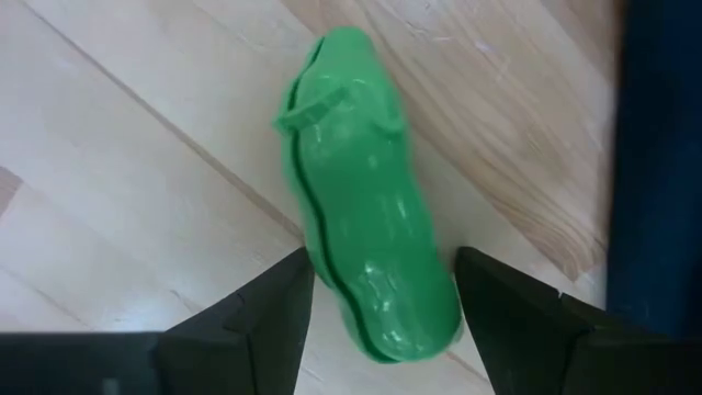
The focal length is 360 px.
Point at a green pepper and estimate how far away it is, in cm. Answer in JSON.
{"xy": [366, 219], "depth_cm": 8.6}
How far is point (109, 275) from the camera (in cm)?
11.4
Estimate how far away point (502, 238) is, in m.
0.108
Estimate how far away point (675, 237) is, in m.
0.102
